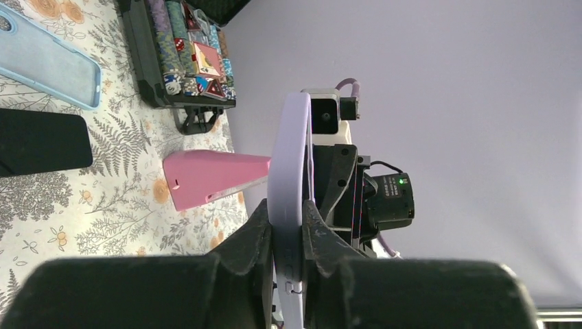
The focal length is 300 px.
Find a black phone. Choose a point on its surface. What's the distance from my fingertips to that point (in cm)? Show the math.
Where the fingertips would meet: at (288, 204), depth ~ 14.9 cm
Black phone: at (45, 143), depth ~ 34.2 cm
Ahead = object depth - fingertip depth = 34.2 - 14.9 = 19.3 cm
Right of the fingertips ~ -28.7 cm
Down from the fingertips ~ -4.7 cm
Distance = sqrt(ahead**2 + right**2 + down**2) = sqrt(19.3**2 + (-28.7)**2 + (-4.7)**2) = 34.9 cm
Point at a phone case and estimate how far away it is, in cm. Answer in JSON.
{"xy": [49, 66], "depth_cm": 36.4}
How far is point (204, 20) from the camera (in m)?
0.663
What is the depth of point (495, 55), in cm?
73.1
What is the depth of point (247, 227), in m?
0.103
